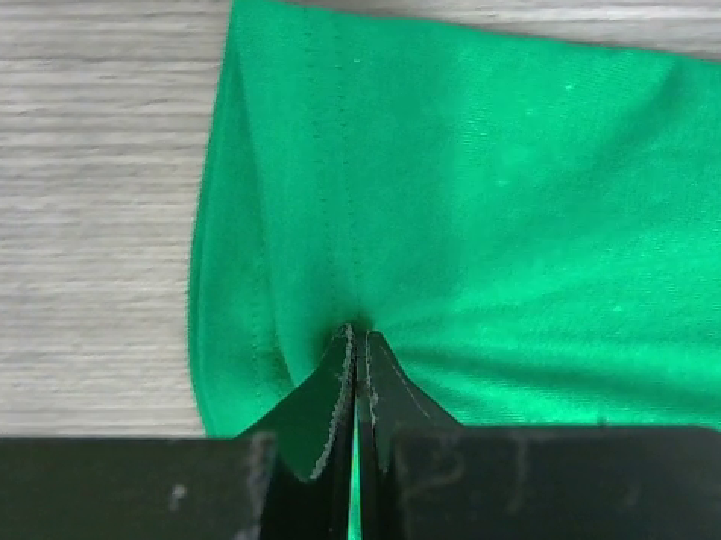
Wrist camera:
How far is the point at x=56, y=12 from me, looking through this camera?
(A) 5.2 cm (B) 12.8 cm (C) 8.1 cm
B
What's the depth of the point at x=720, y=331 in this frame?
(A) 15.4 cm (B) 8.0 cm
A
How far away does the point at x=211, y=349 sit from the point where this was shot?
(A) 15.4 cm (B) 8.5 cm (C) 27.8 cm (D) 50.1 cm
A
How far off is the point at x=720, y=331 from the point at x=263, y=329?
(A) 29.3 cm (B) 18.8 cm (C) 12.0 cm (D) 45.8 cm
C
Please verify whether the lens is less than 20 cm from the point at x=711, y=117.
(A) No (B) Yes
B
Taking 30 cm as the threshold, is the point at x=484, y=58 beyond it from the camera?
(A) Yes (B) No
B
